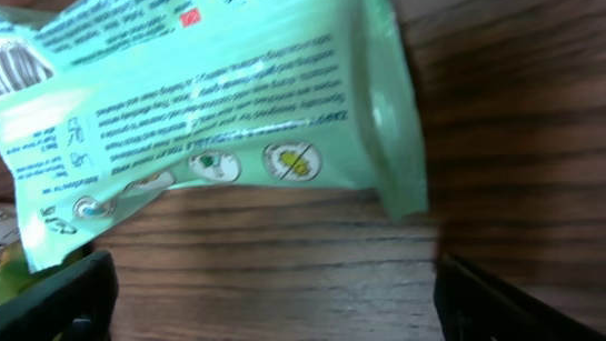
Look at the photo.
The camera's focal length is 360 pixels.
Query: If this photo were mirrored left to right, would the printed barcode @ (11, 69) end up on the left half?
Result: no
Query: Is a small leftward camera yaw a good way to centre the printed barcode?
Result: yes
